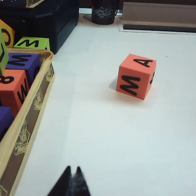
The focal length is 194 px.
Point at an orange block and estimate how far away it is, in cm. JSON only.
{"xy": [136, 76], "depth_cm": 30.5}
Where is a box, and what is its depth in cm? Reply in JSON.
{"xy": [28, 121], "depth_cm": 24.1}
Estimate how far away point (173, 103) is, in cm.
31.8
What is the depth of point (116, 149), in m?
0.244
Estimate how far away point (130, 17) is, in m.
0.639
